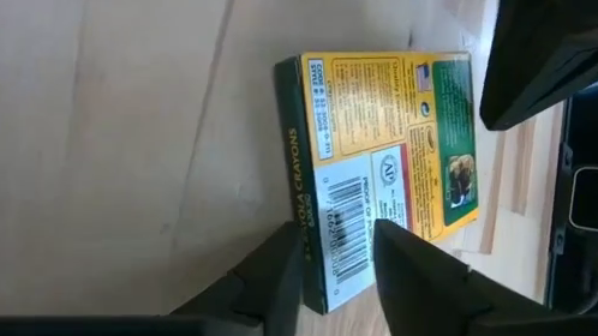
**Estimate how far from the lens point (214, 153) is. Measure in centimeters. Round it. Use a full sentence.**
In camera coordinates, point (214, 153) has a depth of 9 cm.

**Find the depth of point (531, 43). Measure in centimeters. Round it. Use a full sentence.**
Point (531, 43) is at a depth of 12 cm.

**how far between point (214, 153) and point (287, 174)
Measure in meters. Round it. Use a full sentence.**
distance from point (214, 153) to point (287, 174) is roughly 0.02 m

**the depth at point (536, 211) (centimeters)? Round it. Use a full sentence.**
The range from the camera to point (536, 211) is 24 cm.

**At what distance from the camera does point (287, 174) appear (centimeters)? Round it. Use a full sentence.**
The camera is separated from point (287, 174) by 10 cm.

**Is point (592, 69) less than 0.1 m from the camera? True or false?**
False

